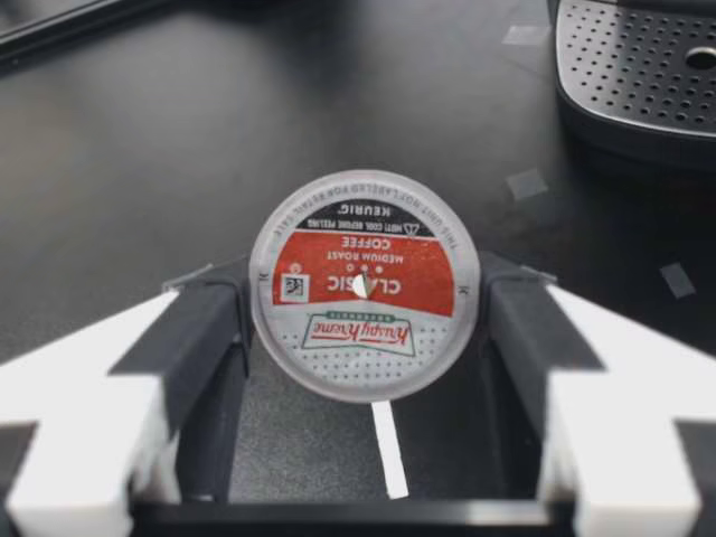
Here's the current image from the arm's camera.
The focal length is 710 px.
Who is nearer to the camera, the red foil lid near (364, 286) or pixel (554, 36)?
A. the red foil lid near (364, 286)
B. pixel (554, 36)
A.
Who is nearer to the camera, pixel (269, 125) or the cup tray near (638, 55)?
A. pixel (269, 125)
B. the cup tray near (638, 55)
B.
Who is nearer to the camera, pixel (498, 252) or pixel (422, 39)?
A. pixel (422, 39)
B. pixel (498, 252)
B.
